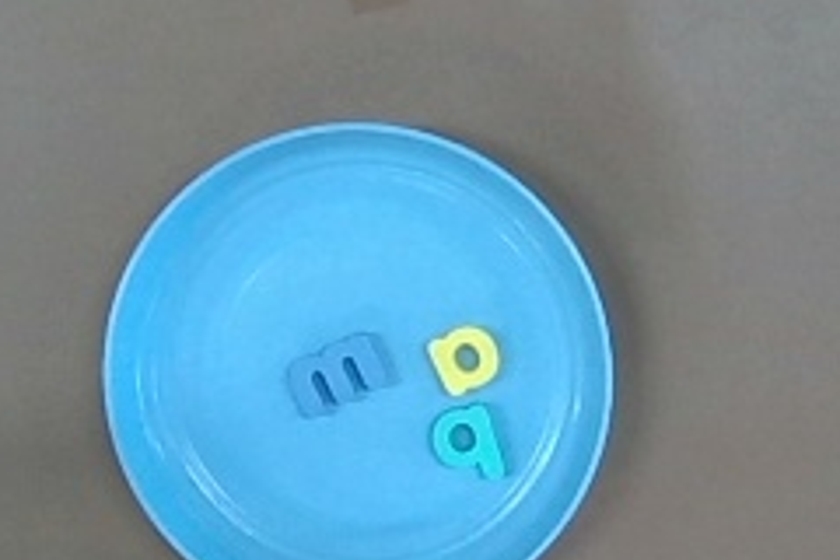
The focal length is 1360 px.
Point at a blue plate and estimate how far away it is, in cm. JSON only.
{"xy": [362, 348], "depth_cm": 54.0}
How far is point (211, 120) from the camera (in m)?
0.54
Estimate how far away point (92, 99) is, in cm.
54.1
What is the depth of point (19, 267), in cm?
54.9
